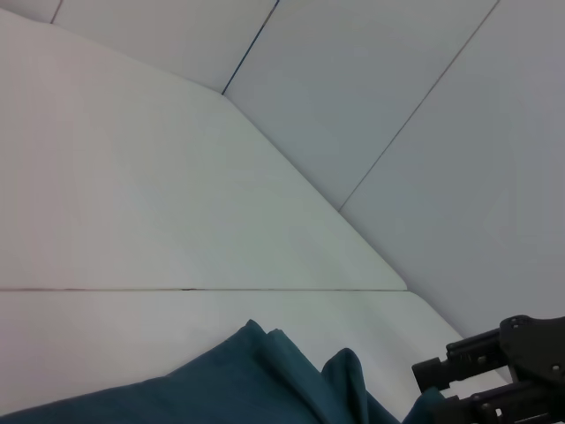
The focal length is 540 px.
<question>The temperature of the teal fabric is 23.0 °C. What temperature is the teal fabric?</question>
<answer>23.0 °C</answer>
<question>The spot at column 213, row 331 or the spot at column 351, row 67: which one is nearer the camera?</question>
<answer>The spot at column 213, row 331</answer>
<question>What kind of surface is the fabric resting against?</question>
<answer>It is on a plain, pale, smooth surface with a thin seam running across it.</answer>
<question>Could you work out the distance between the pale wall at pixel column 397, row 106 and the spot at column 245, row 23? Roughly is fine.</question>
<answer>Roughly 36 cm</answer>
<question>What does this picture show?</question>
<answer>It shows a black gripper beside a folded dark teal cloth on a pale surface, with a grey paneled area beyond.</answer>
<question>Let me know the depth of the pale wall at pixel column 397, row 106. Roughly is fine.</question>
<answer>Roughly 88 cm</answer>
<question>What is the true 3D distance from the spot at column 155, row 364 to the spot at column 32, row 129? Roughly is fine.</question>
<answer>Roughly 30 cm</answer>
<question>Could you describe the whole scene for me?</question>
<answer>A piece of dark teal fabric lies bunched up along the bottom of the view, against a plain off-white surface. Beyond the curved edge of that surface is a greyish area crossed by thin dark lines. Black gripper parts reach in from the lower right, close to the fabric.</answer>
